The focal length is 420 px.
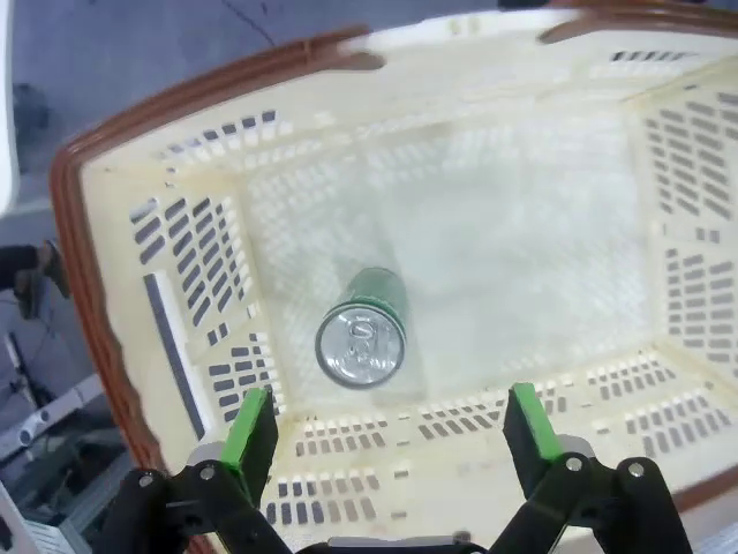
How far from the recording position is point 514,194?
1.067 ft

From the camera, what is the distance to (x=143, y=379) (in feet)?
0.613

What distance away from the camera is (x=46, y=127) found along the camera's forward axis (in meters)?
1.244

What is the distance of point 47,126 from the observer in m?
1.243

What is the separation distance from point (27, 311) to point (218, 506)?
76.92 inches

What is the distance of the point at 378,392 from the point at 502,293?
5.53 inches

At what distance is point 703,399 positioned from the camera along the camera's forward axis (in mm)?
231

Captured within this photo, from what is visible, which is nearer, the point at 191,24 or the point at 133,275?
the point at 133,275

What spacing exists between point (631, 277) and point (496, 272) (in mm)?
131

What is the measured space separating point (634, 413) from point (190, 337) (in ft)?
1.021

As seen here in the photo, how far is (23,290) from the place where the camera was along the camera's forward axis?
1.324m

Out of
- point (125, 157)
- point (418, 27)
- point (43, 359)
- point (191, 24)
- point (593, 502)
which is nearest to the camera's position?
point (593, 502)

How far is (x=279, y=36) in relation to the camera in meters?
1.106

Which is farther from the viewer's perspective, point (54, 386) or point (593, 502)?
point (54, 386)

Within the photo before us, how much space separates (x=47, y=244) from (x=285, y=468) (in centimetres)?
157.8

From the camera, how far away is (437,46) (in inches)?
5.46

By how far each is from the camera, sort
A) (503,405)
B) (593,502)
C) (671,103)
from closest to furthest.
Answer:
(593,502)
(671,103)
(503,405)

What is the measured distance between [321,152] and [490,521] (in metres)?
0.293

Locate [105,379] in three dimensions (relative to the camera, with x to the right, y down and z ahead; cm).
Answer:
(-12.6, 4.6, 17.0)

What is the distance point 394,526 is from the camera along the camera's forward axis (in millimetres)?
215

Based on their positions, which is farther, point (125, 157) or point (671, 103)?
point (671, 103)

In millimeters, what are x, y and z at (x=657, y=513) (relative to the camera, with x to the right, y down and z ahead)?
(64, 50, 66)

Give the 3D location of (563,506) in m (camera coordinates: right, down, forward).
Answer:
(0.043, 0.049, 0.076)
